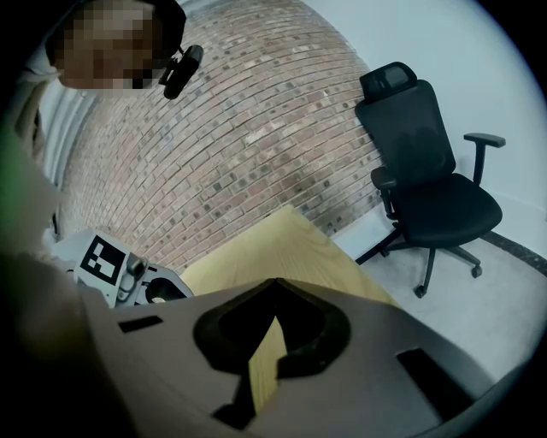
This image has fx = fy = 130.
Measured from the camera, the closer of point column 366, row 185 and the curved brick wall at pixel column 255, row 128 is the curved brick wall at pixel column 255, row 128.
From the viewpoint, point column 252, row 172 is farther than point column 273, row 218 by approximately 0.182m.
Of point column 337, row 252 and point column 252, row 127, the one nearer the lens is point column 337, row 252.
